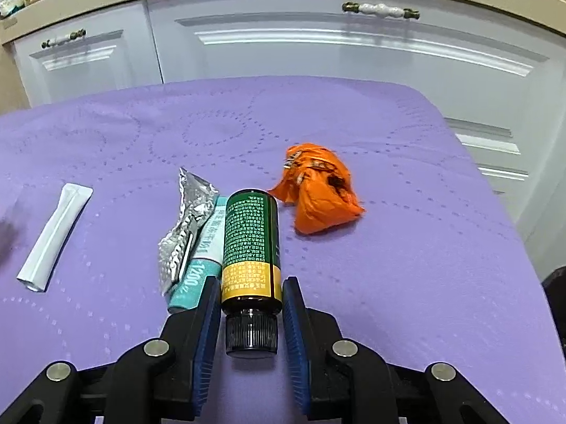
With the dark bottle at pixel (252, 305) as the reference, is the white tube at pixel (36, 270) to its left or right in the image?
Options: right | left
left
In this gripper camera view, is the dark bottle narrow enough to fit between fingers that open to 40 mm?
Options: No | Yes
Yes
